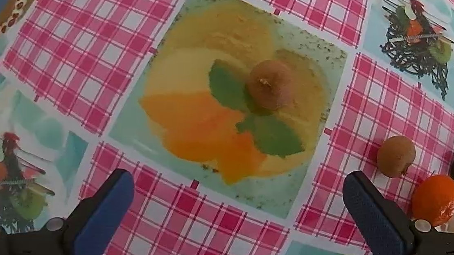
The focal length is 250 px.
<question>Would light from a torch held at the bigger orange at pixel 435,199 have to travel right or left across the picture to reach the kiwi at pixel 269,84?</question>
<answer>Left</answer>
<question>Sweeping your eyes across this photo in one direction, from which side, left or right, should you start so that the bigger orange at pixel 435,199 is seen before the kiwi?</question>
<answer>Right</answer>
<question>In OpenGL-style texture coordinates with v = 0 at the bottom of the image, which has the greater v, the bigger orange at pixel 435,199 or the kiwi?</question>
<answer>The kiwi</answer>
